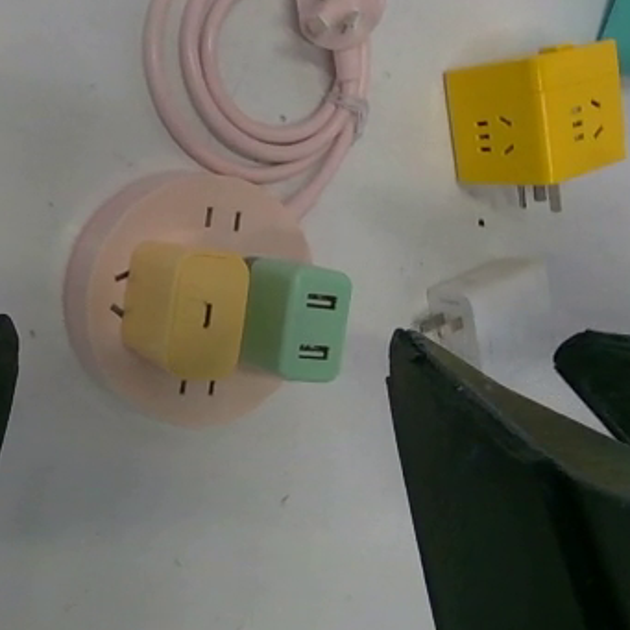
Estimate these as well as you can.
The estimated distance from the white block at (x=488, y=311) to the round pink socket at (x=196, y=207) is 166 mm.
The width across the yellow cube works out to 81 mm.
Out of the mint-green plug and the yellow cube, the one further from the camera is the yellow cube.
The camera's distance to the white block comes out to 355 mm.
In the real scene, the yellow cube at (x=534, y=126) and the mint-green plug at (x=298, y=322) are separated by 161 mm, point to point.
